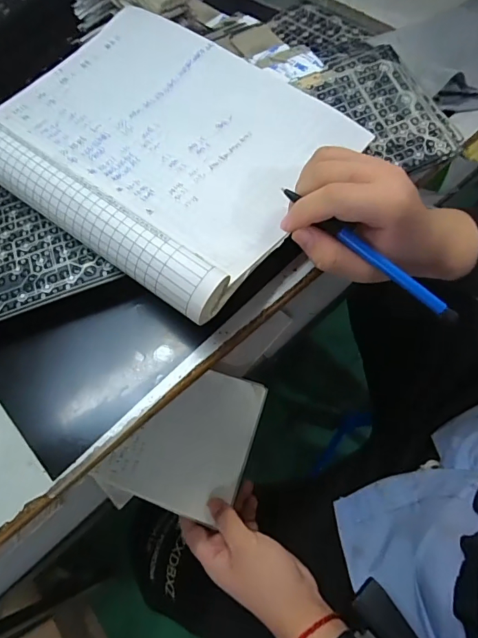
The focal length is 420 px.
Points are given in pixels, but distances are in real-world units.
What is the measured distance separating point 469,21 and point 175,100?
33.9cm

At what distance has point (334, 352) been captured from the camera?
1.161 m

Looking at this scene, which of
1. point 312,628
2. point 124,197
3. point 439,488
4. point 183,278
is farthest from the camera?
point 439,488

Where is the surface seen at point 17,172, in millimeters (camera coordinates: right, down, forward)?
(-168, -111, 296)

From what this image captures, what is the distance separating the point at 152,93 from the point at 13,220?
17.1 centimetres

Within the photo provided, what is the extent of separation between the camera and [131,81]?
0.369m

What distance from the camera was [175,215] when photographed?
305 millimetres

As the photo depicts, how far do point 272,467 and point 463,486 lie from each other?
72.0 cm

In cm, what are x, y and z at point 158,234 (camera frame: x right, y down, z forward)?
(-5.4, -5.7, 27.0)

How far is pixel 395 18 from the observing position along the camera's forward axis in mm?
464

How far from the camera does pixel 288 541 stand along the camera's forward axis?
0.537m

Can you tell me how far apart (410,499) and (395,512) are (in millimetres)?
20

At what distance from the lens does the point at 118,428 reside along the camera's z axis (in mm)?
284

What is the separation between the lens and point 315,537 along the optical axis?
20.55 inches

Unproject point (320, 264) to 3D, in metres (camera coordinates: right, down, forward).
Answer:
(0.054, -0.038, 0.285)

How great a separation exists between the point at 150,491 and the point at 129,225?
0.287m

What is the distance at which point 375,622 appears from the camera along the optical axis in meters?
0.374

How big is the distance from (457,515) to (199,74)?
17.51 inches

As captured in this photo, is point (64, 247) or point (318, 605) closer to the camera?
point (64, 247)

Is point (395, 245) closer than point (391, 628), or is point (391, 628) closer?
point (395, 245)

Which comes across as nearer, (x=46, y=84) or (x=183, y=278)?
(x=183, y=278)

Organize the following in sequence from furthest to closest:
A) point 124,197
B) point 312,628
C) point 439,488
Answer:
point 439,488, point 312,628, point 124,197

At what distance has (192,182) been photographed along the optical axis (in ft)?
1.051
